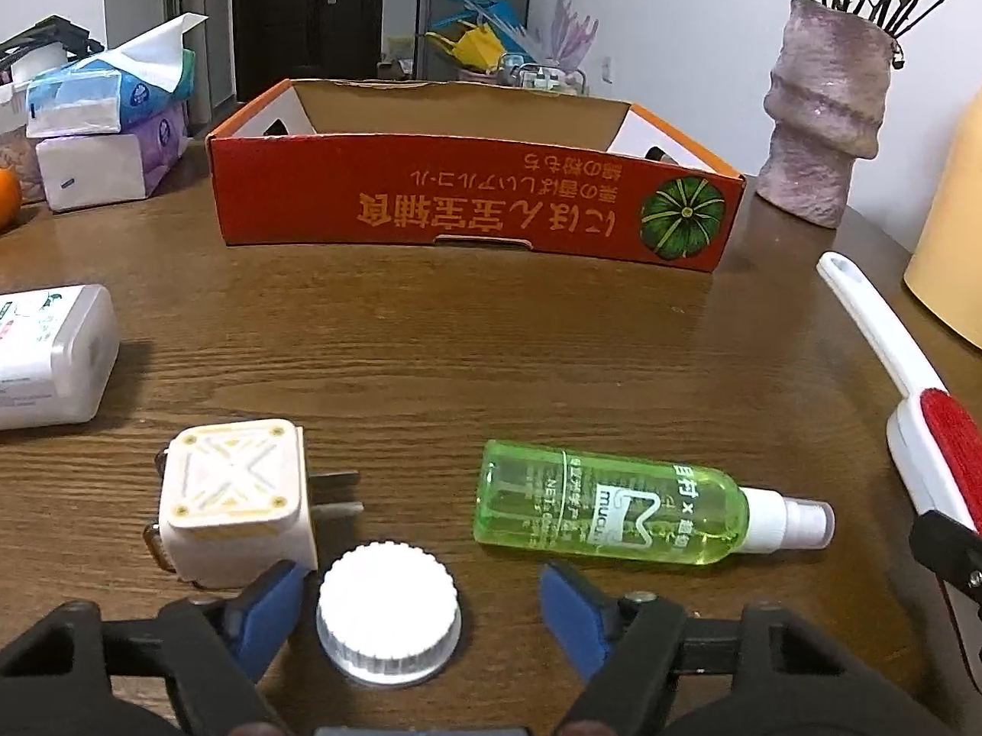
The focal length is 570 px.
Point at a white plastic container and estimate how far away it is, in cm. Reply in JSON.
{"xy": [15, 357], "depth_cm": 17.9}
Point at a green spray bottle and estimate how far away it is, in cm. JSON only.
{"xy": [611, 506], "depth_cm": 15.9}
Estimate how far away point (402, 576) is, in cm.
15.1
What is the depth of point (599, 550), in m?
0.165
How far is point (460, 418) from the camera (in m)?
0.224
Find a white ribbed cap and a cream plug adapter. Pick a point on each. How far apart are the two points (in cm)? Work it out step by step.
White ribbed cap: at (387, 624), depth ≈ 14.1 cm
Cream plug adapter: at (233, 502), depth ≈ 14.5 cm
Gap across the image ≈ 5.1 cm
Depth gap = 14.5 - 14.1 = 0.4 cm
Total distance = sqrt(gap across the image^2 + depth gap^2) = sqrt(5.1^2 + 0.4^2) = 5.1 cm
